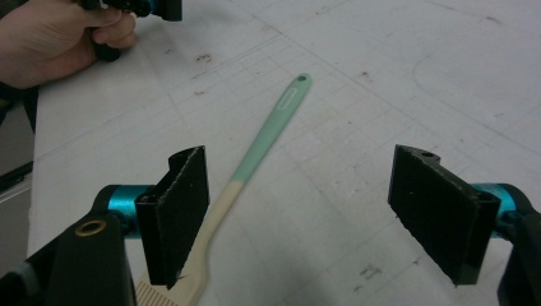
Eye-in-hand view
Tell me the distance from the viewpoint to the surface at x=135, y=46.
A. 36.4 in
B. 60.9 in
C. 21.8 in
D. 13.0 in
D

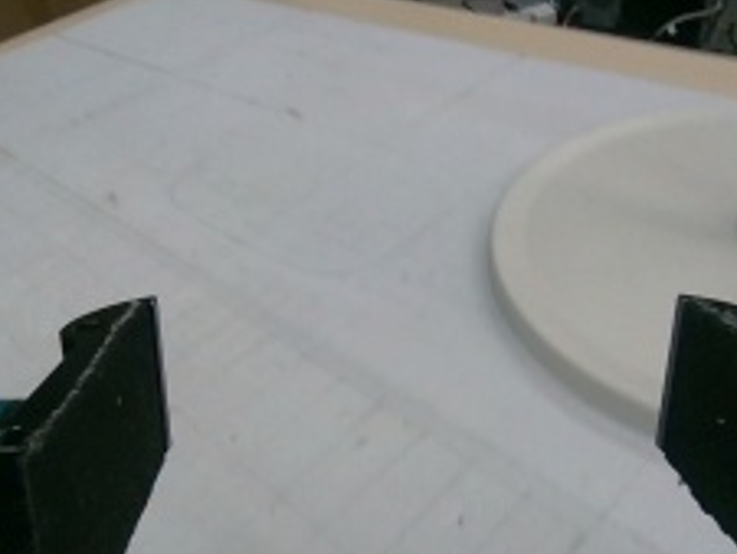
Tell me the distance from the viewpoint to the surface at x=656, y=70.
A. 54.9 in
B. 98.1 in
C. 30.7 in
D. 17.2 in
D

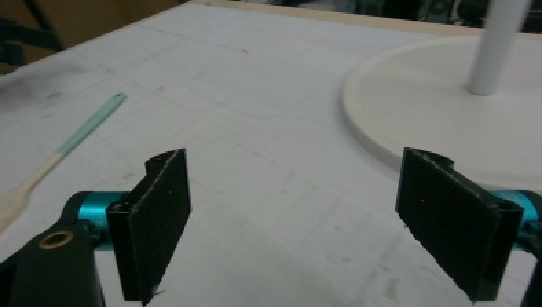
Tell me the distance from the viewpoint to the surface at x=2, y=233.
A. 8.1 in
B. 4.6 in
A

